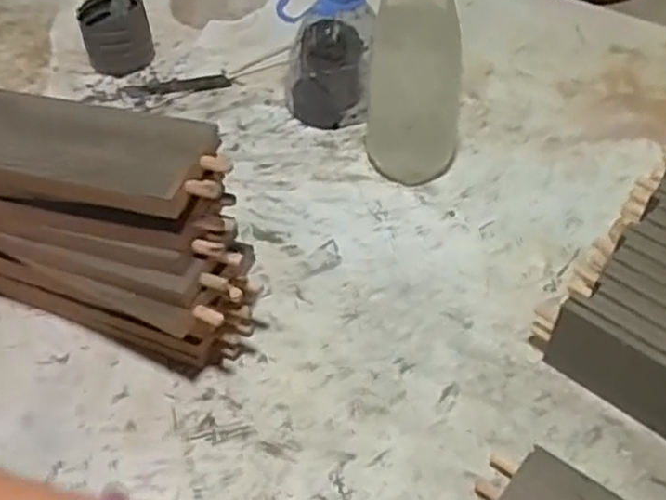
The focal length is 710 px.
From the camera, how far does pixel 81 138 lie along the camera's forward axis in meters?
0.422

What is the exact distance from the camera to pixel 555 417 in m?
0.448

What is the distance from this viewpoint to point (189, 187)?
0.392 m

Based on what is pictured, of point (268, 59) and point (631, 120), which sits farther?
point (268, 59)

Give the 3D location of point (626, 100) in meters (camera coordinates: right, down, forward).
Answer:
(0.265, -0.135, 0.637)

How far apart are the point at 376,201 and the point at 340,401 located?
0.607ft

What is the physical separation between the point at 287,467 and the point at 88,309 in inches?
7.29

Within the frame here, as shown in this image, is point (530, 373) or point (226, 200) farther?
point (530, 373)

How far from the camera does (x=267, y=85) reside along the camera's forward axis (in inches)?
27.17

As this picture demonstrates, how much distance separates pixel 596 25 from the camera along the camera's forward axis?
69.4 cm

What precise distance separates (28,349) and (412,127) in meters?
0.327

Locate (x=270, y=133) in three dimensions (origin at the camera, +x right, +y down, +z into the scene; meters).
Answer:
(-0.057, -0.106, 0.649)

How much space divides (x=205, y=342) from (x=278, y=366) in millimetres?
52

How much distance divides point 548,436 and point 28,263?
0.358m

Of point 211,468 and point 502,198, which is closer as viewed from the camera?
point 211,468

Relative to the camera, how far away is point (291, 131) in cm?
64.5

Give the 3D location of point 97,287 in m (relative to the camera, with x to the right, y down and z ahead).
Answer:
(-0.150, 0.024, 0.455)

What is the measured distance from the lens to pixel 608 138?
2.016 ft

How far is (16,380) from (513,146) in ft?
1.430

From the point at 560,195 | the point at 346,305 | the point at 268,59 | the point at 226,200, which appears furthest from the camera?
the point at 268,59

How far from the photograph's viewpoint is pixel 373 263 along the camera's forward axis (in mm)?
539

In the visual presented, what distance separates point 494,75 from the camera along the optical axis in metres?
0.667

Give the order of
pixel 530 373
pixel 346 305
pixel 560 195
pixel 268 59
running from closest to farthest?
pixel 530 373
pixel 346 305
pixel 560 195
pixel 268 59
